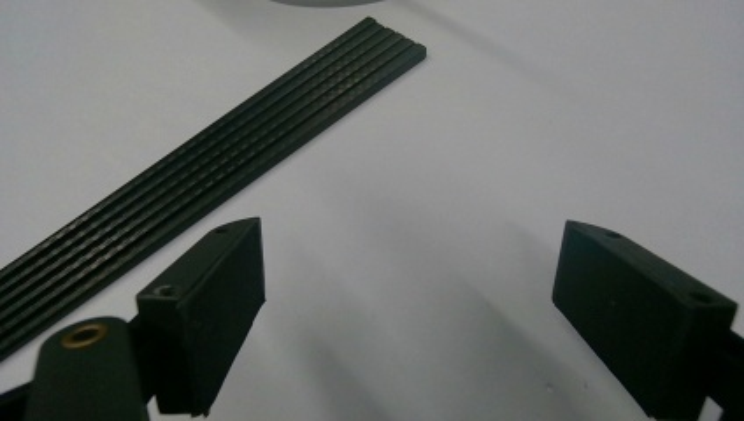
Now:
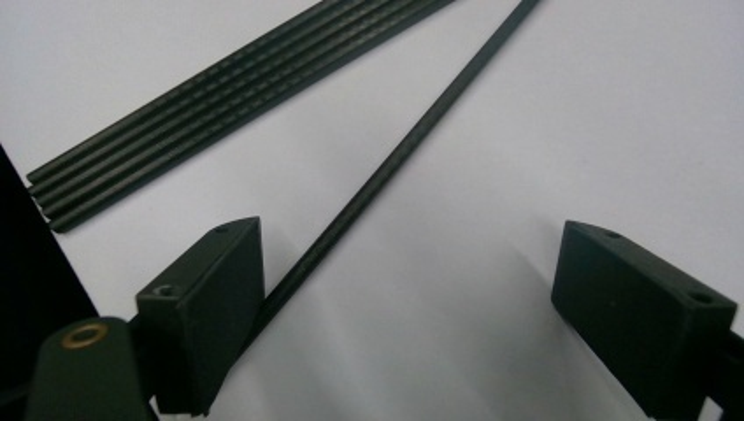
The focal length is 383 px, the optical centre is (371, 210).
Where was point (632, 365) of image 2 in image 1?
on the gripper
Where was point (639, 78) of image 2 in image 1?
[440, 210]
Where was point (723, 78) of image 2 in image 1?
[520, 201]
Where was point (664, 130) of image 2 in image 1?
[459, 265]
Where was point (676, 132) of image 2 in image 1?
[471, 266]
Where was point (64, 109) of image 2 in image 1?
out of view
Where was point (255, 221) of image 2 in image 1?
on the gripper
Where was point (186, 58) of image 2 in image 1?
[18, 241]
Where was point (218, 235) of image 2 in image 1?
on the gripper
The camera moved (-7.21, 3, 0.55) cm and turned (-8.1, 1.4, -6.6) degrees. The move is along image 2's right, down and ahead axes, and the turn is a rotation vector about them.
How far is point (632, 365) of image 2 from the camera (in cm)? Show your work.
In image 1: it moves with the camera, so can't triangulate
Depth by eye ≈ 6.9 cm
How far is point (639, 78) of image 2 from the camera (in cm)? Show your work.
In image 1: (440, 210)
Lens distortion: small
Without the rotation = (440, 210) rotated by (8.1, -1.4, 6.6) degrees = (434, 163)
Shift in x = 434 - 639 = -205 px
Pixels from centre = 434 - 371 = 63 px
Depth = (focal length × move right - pixels from centre × move ahead) / shift = (383 × (-7.21) - 63 × 0.55) / (-205) = (-2761.43 - 34.65) / (-205) = -2796.08 / (-205) = 13.6 cm
